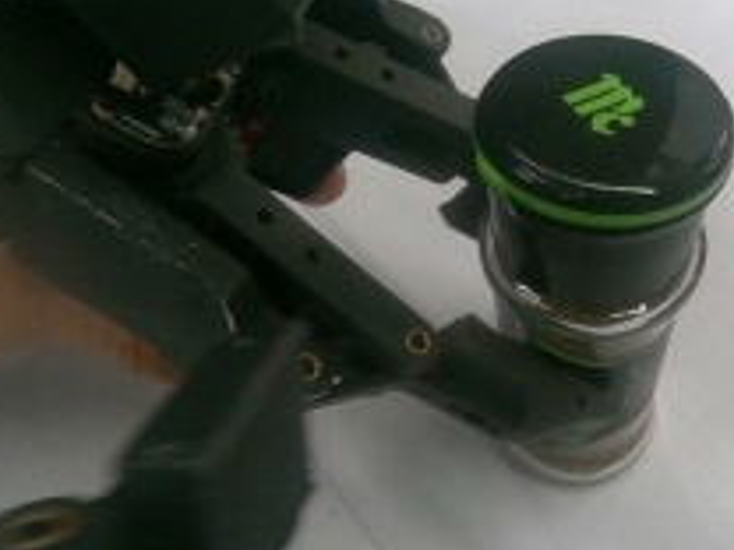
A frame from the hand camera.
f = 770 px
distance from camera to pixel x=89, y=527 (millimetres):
67
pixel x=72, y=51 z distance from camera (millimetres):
118
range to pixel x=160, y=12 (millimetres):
103
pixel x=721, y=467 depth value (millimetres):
185
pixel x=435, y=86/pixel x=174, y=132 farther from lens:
pixel x=435, y=86
